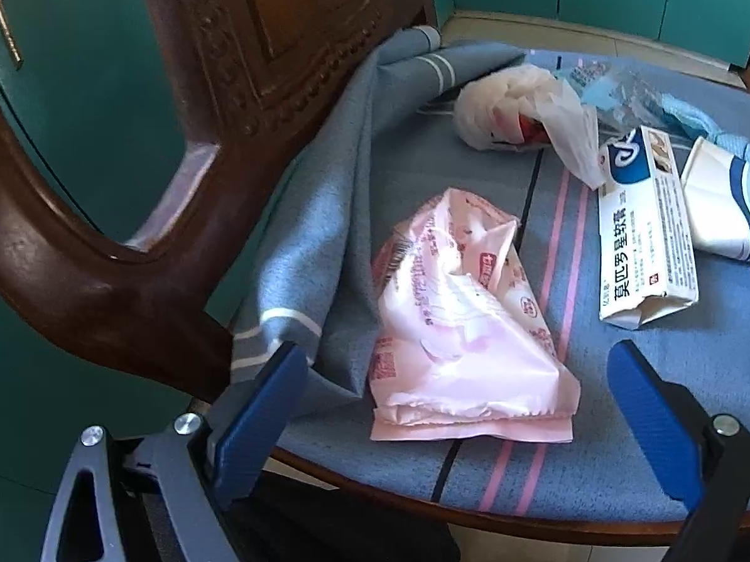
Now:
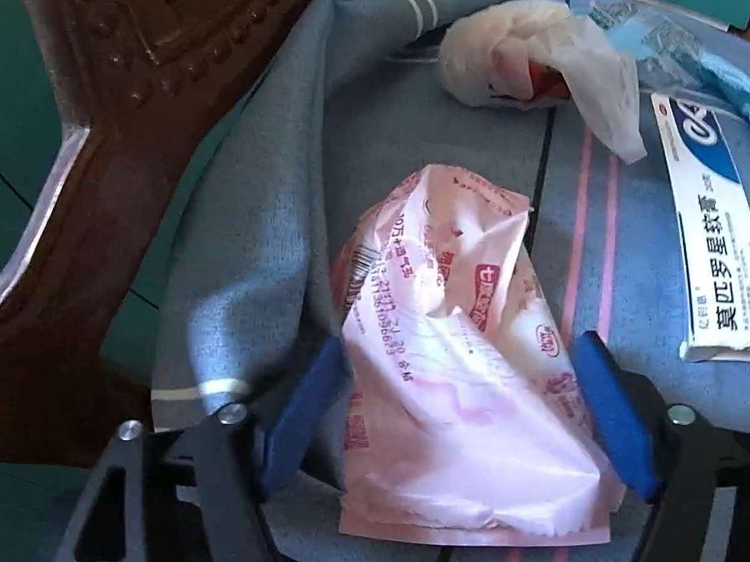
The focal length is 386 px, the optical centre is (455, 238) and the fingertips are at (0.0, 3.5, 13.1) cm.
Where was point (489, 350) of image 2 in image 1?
[488, 295]
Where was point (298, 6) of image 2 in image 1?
[350, 69]
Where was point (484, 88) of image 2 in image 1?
[488, 136]
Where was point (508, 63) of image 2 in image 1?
[505, 117]
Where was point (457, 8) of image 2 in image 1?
[469, 71]
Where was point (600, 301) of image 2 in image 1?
[568, 286]
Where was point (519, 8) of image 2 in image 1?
[513, 74]
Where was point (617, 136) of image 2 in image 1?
[583, 169]
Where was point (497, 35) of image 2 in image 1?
[497, 96]
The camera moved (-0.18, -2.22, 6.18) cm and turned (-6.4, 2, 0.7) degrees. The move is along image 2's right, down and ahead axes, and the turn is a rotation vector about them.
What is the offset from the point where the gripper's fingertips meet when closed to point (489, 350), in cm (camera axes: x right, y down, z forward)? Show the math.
In image 1: (488, 295)
Lens distortion: small
Without the rotation = (488, 295) rotated by (6.4, -2, -0.7) degrees = (475, 251)
Shift in y = 251 - 350 = -99 px
Pixels from centre = 251 - 238 = 13 px
Depth = (focal length * move down - pixels from centre * move ahead) / shift = (386 * (-2.22) - 13 * 6.18) / (-99) = (-856.92 - 80.34) / (-99) = -937.26 / (-99) = 9.5 cm
Right of the camera = (x - centre x) * depth / focal length = (489 - 455) * 9.5 / 386 = 0.8 cm
Down from the camera = (y - centre y) * depth / focal length = (350 - 238) * 9.5 / 386 = 2.8 cm
From the fingertips = (right, down, depth) - fingertips = (0.8, 2.8, 9.5) - (0.0, 3.5, 13.1) = (0.8, -0.7, -3.6) cm
Between the fingers? maybe
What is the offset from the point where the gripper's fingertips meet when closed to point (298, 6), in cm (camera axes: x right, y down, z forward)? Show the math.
In image 1: (350, 69)
Lens distortion: too large to triangulate
Depth by eye ~ 14.9 cm
Right of the camera ~ -7.5 cm
Down from the camera ~ -11.1 cm
From the fingertips = (right, down, depth) - fingertips = (-7.5, -11.1, 14.9) - (0.0, 3.5, 13.1) = (-7.5, -14.6, 1.8) cm
Between the fingers? no
